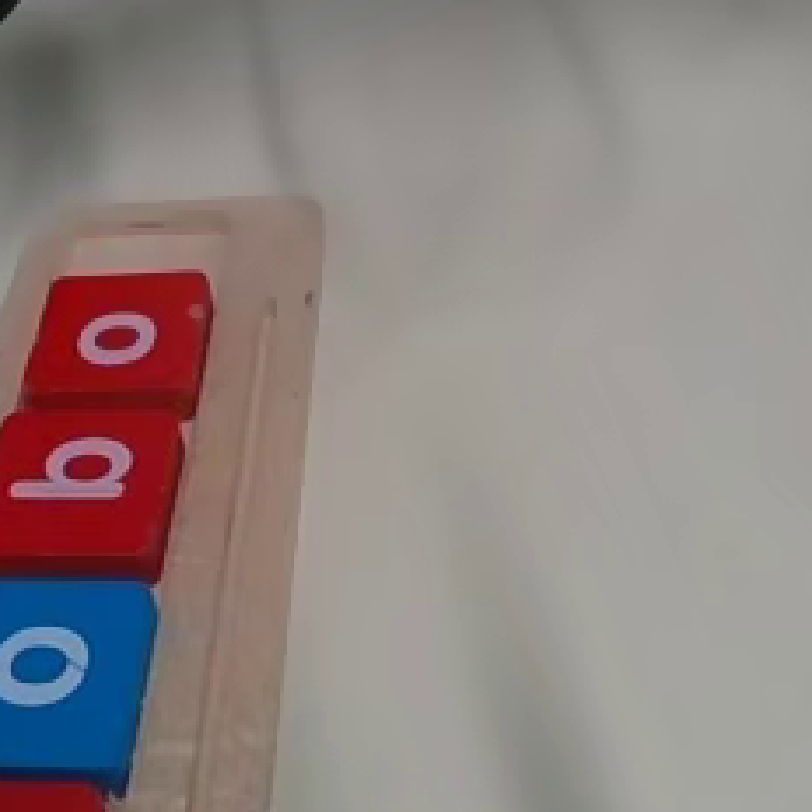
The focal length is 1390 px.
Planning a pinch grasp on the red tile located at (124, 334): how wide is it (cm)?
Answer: 3.4
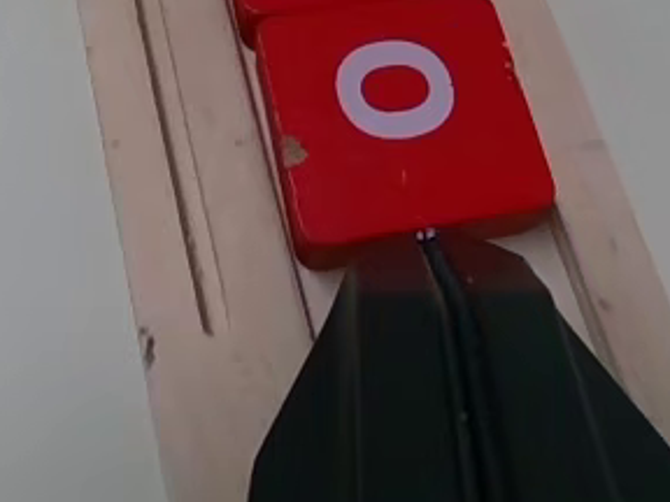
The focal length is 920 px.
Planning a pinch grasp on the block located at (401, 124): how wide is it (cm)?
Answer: 3.0
